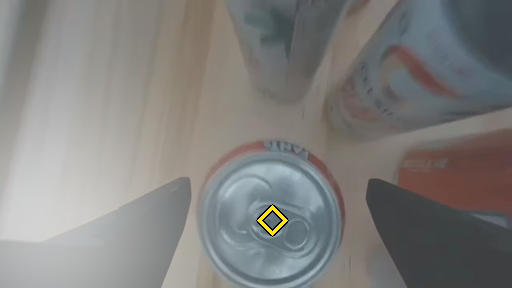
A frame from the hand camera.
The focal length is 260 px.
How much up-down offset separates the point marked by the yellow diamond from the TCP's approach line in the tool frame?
Down by 0.004 m.
